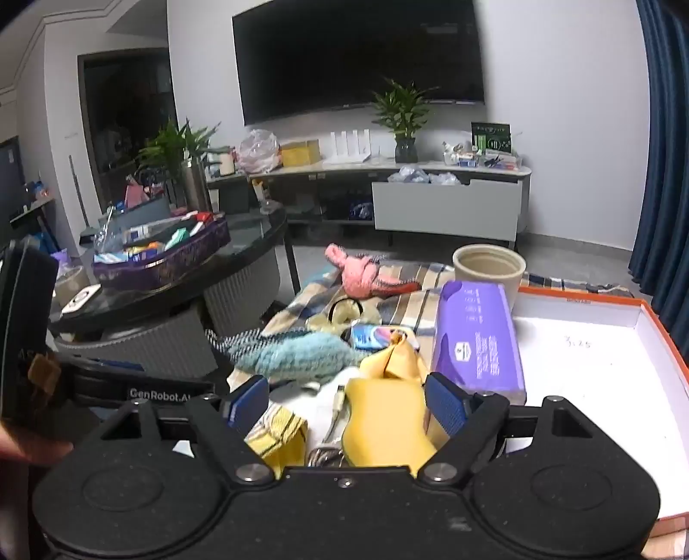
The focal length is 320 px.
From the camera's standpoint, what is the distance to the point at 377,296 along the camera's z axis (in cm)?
49.4

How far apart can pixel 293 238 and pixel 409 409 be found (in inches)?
67.45

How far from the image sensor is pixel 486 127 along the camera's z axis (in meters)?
1.262

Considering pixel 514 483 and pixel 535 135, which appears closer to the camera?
pixel 514 483

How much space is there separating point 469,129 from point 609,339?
142.1cm

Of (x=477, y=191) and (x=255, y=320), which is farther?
(x=477, y=191)

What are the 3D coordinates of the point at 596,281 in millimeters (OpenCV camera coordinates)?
(1196, -102, 1191)

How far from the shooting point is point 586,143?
1128 mm

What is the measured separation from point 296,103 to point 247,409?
1.893 metres

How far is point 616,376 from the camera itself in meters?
0.278

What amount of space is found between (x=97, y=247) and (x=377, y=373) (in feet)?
2.052

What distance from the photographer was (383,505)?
4.7 cm

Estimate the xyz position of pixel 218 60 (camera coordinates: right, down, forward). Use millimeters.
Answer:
(-884, -1660, 1598)

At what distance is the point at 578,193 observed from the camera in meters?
1.288

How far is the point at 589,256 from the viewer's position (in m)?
1.379

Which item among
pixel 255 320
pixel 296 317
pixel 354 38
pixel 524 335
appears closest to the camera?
pixel 524 335

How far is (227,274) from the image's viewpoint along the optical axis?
22.81 inches

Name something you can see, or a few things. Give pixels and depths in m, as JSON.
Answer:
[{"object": "purple tissue pack", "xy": [478, 340], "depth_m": 0.241}, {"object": "pink plush toy", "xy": [361, 273], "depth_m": 0.485}, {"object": "beige cup", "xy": [488, 265], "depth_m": 0.383}, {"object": "blue plush toy", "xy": [301, 353], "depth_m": 0.282}, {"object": "yellow sponge", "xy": [383, 413], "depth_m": 0.247}, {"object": "orange-rimmed white box", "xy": [603, 344], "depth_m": 0.326}]
